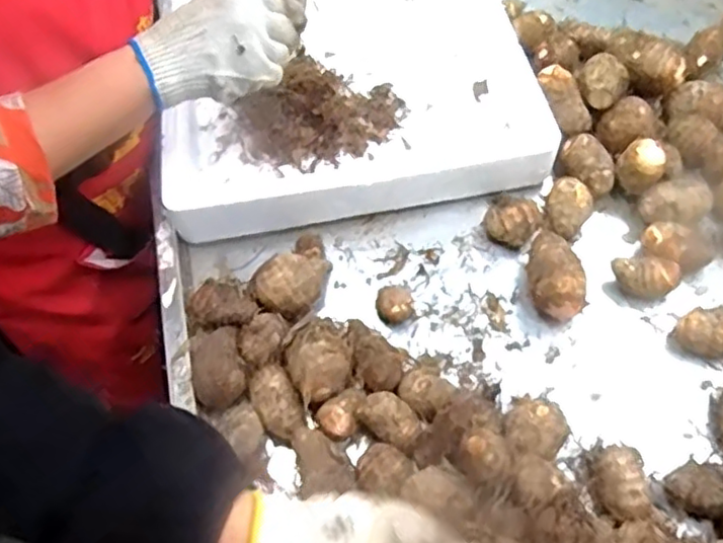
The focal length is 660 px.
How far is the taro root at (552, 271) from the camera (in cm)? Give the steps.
Edges: (548, 230), (558, 323)
Real size ≈ 8.6 cm
Size in pixels = √((558 - 548)² + (323 - 230)²) = 94 px
Depth = focal length × real size / size in pixels = 660 × 8.6 / 94 = 60.4 cm
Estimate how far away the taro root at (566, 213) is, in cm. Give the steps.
Edges: (582, 182), (551, 229)
Real size ≈ 5.5 cm
Size in pixels = √((582 - 551)² + (229 - 182)²) = 56 px
Depth = focal length × real size / size in pixels = 660 × 5.5 / 56 = 64.8 cm
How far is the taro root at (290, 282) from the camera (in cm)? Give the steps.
Edges: (252, 296), (323, 245)
Real size ≈ 8.1 cm
Size in pixels = √((323 - 252)² + (296 - 245)²) = 87 px
Depth = focal length × real size / size in pixels = 660 × 8.1 / 87 = 61.4 cm
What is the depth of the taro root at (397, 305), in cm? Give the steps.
Edges: (395, 285), (395, 326)
Real size ≈ 3.8 cm
Size in pixels = 326 - 285 = 41 px
Depth = focal length × real size / size in pixels = 660 × 3.8 / 41 = 61.2 cm
